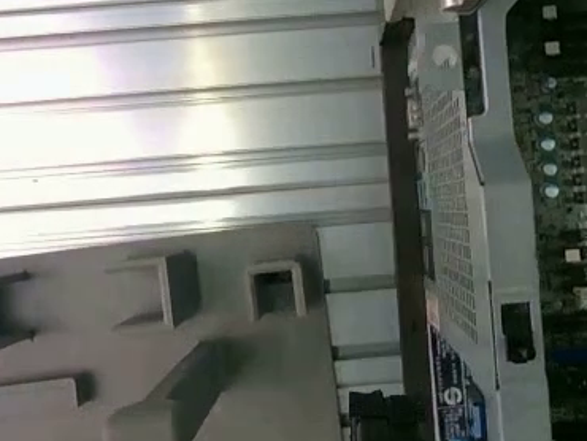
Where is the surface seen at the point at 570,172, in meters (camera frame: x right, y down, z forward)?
(0.158, -0.027, 0.345)

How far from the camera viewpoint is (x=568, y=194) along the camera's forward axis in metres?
0.346

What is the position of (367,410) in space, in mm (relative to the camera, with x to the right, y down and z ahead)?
(18, 46, 154)

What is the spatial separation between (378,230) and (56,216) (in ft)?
0.626

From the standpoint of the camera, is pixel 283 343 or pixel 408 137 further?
pixel 283 343

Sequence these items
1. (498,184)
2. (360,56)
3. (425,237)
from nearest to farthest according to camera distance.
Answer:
(498,184), (425,237), (360,56)

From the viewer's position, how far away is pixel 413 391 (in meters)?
0.356

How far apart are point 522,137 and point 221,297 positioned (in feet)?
0.643

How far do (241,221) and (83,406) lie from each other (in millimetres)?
139

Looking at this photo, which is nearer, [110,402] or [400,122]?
[400,122]

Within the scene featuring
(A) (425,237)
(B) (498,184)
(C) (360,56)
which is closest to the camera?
(B) (498,184)

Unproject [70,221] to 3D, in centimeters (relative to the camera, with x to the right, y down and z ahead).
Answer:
(-13.1, 0.0, 38.4)

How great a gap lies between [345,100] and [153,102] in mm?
114

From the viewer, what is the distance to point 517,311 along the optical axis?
203 mm

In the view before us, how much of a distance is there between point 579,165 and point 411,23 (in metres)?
0.128

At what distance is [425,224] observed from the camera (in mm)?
332

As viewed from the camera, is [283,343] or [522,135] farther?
[283,343]

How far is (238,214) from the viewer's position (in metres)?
0.377

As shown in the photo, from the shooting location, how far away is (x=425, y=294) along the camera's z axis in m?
0.348

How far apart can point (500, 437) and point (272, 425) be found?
0.628 feet

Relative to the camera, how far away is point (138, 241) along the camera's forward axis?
376 millimetres

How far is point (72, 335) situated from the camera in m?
0.377

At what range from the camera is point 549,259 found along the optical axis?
13.64 inches
